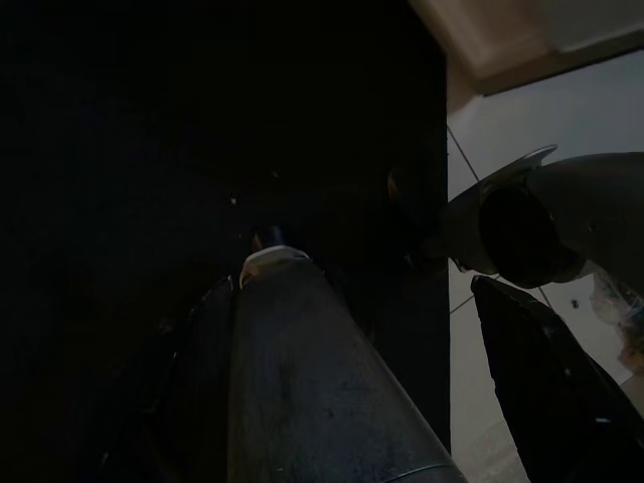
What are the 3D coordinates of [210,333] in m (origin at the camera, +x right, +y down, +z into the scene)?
(-0.026, 0.021, 0.092)

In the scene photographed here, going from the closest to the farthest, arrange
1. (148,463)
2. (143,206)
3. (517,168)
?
(148,463) → (517,168) → (143,206)

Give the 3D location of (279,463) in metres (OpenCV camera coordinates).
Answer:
(-0.012, 0.057, 0.104)

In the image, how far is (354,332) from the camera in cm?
16.0

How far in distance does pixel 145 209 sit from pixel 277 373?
0.496 m

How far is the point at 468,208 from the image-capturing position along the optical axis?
39.6 centimetres

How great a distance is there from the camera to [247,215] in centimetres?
59.6

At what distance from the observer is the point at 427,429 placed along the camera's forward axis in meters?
0.113

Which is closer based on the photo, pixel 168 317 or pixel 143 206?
pixel 168 317

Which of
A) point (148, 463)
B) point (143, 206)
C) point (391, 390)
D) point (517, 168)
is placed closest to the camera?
point (148, 463)

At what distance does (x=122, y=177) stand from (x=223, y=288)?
521 millimetres

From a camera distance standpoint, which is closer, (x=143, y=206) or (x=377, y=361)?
(x=377, y=361)

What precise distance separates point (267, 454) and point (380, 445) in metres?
0.030

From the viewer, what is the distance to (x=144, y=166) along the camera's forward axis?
558 mm

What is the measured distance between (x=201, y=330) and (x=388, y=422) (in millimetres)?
57

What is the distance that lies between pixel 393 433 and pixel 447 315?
63.5cm

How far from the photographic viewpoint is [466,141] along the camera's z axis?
0.702 m

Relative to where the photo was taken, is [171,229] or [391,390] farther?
[171,229]

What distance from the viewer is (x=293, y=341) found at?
145 mm

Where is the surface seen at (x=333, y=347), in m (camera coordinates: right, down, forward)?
(0.003, 0.037, 0.141)

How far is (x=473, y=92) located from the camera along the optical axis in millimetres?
691

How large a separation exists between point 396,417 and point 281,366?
42 millimetres

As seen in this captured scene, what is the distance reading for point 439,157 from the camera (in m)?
0.685
